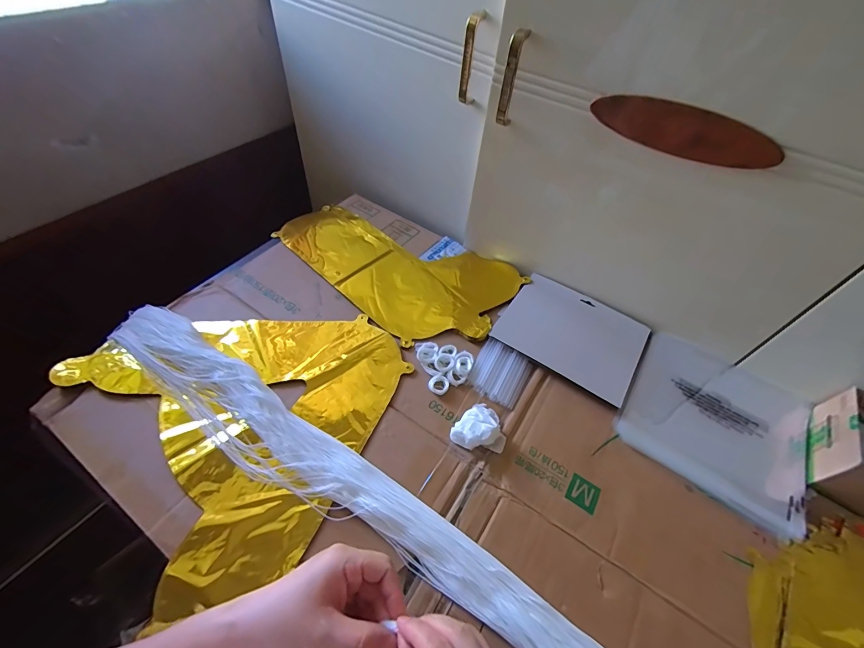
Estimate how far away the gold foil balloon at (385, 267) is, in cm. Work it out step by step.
Edges: (274, 233), (494, 307)
Real span ≈ 38.4 cm
Span in the image = √((494 − 274)² + (307 − 233)²) = 232 px
Focal length ≈ 380 px
Distance from the camera = focal length × real span / span in the image = 380 × 38.4 / 232 = 62.9 cm
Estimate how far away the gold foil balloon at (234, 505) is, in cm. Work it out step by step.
Edges: (364, 315), (141, 635)
Real span ≈ 47.0 cm
Span in the image = √((364 − 141)² + (635 − 315)²) = 390 px
Distance from the camera = focal length × real span / span in the image = 380 × 47.0 / 390 = 45.8 cm
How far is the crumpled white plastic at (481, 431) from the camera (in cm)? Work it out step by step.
Edges: (449, 436), (505, 436)
Real span ≈ 6.7 cm
Span in the image = 505 − 449 = 56 px
Distance from the camera = focal length × real span / span in the image = 380 × 6.7 / 56 = 45.5 cm
